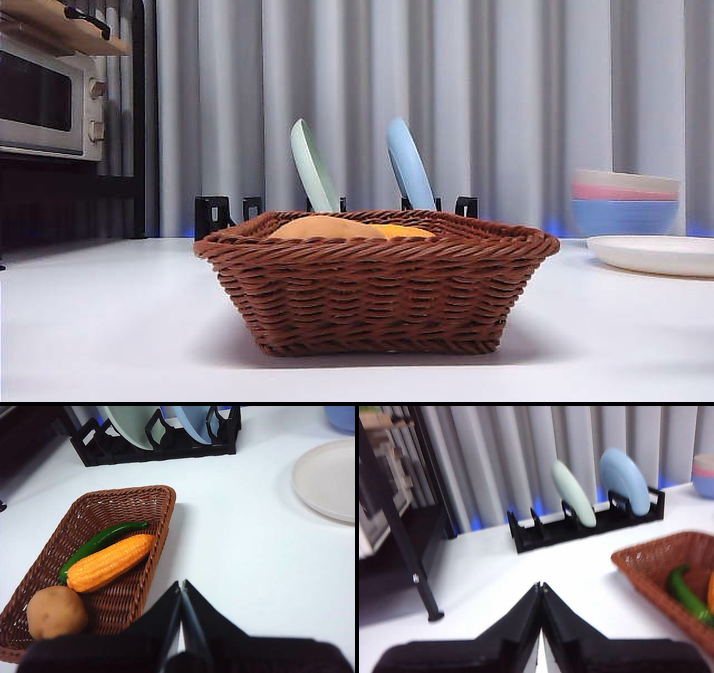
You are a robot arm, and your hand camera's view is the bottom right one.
What distance separates the cucumber @ (686, 592) from the spot at pixel (699, 434)? I need it in mm. No need to be exact. Digits only. Answer: 776
Which one's further back, the basket @ (647, 567) or the spot at pixel (701, 462)? Answer: spot at pixel (701, 462)
How far is the spot at pixel (699, 434) from me, looking through this camera? I need it in mm. No need to be exact. Digits only. Answer: 888
